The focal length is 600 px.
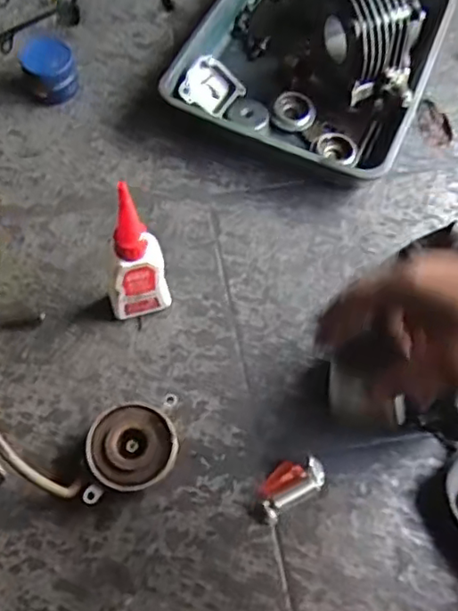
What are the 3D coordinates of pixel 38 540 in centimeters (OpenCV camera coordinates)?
(-16.0, 19.7, 49.8)

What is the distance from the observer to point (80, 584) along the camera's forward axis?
0.484 m

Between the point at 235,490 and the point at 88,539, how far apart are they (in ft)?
0.431

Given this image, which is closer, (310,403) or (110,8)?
(310,403)

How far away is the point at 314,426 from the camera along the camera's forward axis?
0.556 meters

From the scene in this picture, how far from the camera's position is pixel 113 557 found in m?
0.495

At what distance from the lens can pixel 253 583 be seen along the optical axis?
0.495 metres

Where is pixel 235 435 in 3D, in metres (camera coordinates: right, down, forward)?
(0.006, 0.119, 0.547)

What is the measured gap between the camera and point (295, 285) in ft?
2.037

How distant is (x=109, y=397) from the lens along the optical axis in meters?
0.556

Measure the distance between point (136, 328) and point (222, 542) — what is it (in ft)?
0.701

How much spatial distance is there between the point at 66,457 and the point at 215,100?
445 millimetres

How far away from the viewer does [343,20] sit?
25.29 inches

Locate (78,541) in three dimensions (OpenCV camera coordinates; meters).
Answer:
(-0.126, 0.198, 0.499)

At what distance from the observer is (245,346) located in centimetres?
58.7

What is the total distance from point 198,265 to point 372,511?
0.948ft

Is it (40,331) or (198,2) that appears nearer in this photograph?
(40,331)

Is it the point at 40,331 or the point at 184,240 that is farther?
the point at 184,240

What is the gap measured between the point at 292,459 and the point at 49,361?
247mm

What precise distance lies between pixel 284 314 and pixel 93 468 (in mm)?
239

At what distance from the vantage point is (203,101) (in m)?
0.708

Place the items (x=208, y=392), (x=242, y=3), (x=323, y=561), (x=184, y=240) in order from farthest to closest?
1. (x=242, y=3)
2. (x=184, y=240)
3. (x=208, y=392)
4. (x=323, y=561)

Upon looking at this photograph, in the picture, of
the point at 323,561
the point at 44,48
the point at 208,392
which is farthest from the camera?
the point at 44,48
